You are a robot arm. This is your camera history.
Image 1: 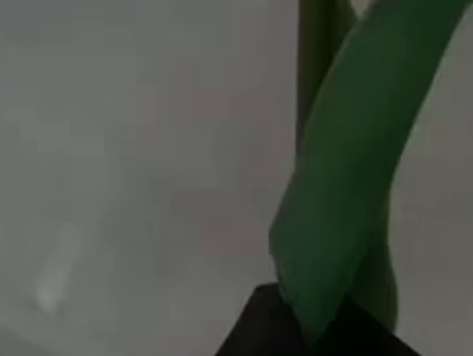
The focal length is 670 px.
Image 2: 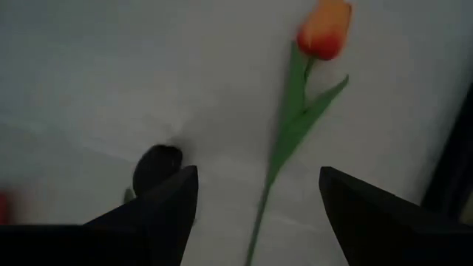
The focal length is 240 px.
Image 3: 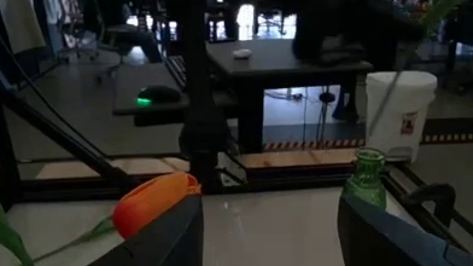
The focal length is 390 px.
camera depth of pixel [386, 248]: 78 mm
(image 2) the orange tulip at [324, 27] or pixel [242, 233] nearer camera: The orange tulip at [324, 27]
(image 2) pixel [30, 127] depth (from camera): 206 mm
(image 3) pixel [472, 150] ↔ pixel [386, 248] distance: 3342 mm
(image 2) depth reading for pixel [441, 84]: 193 mm
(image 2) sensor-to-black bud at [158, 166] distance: 177 mm
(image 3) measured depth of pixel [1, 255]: 585 mm
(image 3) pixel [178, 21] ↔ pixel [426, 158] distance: 2604 mm
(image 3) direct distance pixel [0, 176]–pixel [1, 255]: 162 mm
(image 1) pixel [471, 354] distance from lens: 189 mm
